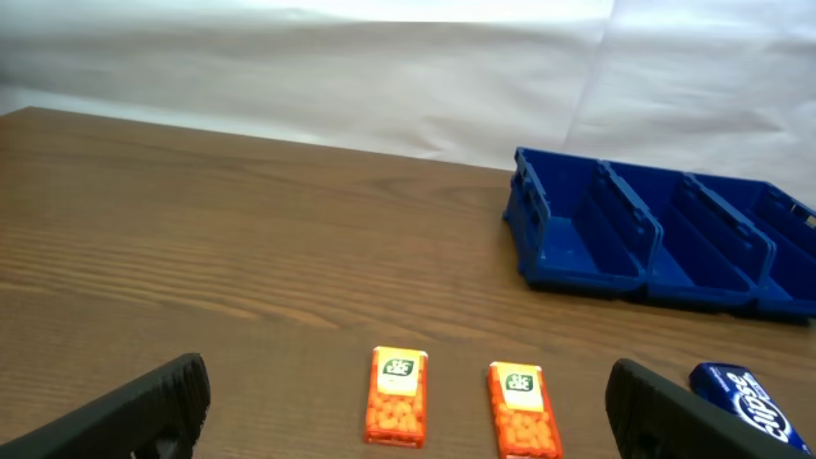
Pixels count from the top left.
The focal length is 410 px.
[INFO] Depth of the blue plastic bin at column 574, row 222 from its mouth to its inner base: 7.9cm
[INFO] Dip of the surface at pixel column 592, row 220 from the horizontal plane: 86 deg
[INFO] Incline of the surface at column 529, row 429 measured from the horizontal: 2 deg
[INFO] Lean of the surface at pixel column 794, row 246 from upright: 3 deg
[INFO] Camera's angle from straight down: 57 deg
